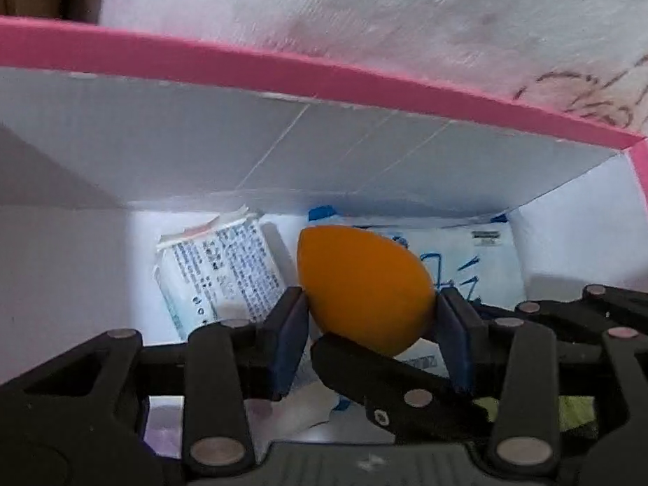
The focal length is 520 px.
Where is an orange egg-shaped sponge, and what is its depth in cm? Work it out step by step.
Position in the image: (368, 288)
Edges: (343, 336), (381, 236)
Size in pixels = √((381 - 343)² + (336 - 236)²) = 107 px
Physical size ≈ 3.2 cm
Distance from the camera = focal length · physical size / size in pixels = 520 · 3.2 / 107 = 15.6 cm
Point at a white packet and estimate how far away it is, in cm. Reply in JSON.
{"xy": [216, 272], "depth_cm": 17.9}
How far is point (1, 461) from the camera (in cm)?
4.9
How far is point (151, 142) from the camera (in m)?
0.144
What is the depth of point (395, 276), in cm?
15.1
